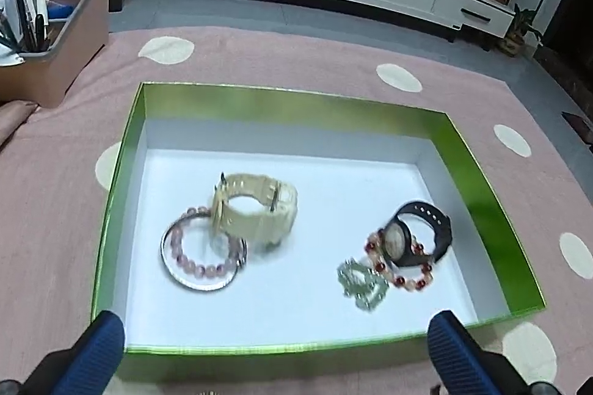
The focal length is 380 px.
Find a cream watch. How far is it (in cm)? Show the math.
Location: (269, 225)
Edges: (212, 204), (296, 214)
Apparent size = sqrt((296 - 212)^2 + (214 - 204)^2) = 85 px
Actual size: about 5.7 cm
Depth = focal length * actual size / apparent size = 380 * 5.7 / 85 = 25.5 cm
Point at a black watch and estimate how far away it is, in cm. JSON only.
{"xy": [397, 242], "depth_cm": 27.8}
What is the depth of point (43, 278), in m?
0.229
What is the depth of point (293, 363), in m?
0.181
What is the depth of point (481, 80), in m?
0.573
